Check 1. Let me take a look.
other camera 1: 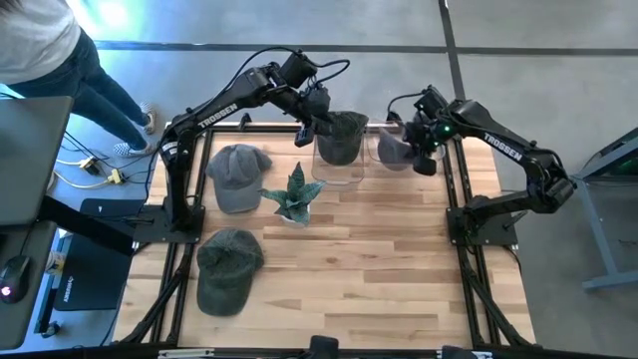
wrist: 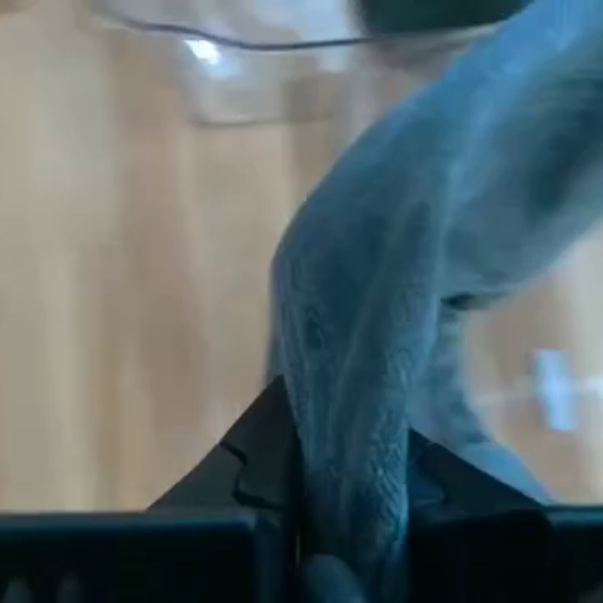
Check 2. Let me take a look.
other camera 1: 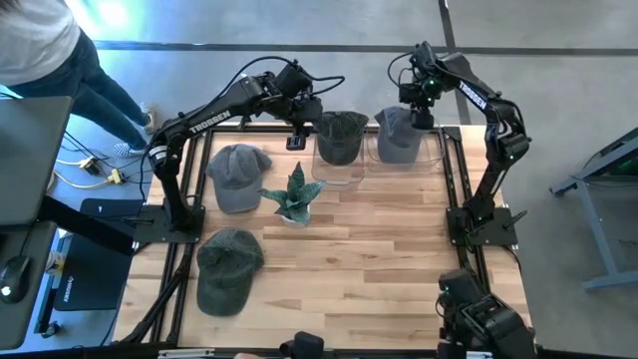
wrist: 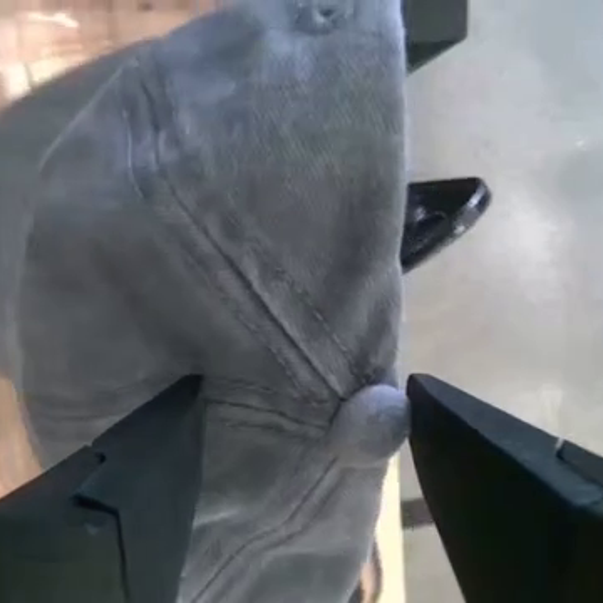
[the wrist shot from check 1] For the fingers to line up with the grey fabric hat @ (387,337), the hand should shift 0.006 m right.
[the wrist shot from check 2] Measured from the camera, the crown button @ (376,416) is 0.097 m away.
